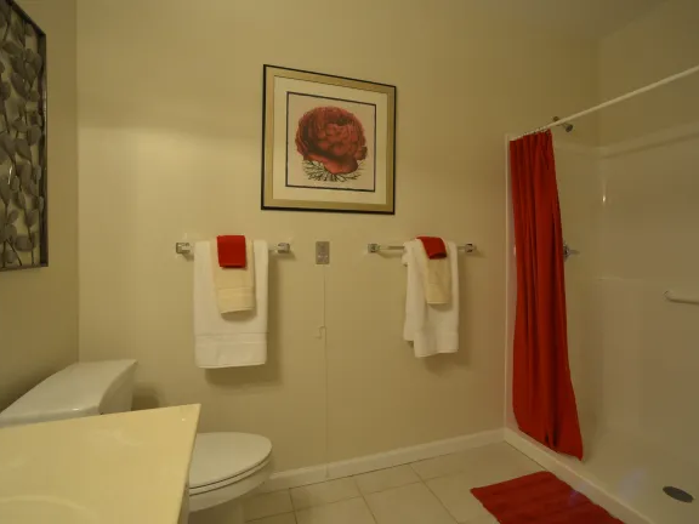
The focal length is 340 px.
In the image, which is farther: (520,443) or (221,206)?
(520,443)

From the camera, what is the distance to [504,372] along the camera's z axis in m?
2.00

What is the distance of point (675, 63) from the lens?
5.69 feet

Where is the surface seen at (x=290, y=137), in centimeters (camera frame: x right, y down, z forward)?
(-27, -60, 166)

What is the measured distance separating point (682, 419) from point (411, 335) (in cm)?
150

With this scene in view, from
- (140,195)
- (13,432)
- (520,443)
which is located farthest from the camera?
(520,443)

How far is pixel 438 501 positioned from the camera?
1532 mm

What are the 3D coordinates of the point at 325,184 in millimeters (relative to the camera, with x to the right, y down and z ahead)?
(-108, -382, 1708)

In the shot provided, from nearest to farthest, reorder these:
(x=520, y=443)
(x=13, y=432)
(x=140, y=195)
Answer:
(x=13, y=432), (x=140, y=195), (x=520, y=443)

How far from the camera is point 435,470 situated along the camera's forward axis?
1.76 m

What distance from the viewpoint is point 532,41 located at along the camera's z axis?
1983 millimetres

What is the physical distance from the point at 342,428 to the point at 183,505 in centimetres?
116

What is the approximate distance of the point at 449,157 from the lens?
1.87 metres

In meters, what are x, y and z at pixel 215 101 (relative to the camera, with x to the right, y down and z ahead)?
(-0.60, -0.73, 1.59)

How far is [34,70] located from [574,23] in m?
2.61

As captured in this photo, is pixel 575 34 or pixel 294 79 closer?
pixel 294 79

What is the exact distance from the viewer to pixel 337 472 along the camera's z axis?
173 cm

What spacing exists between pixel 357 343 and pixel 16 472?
1265 mm

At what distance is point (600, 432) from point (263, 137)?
2.48 meters

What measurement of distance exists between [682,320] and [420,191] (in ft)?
5.10

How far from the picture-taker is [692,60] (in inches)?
65.5

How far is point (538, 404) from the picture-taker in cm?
176
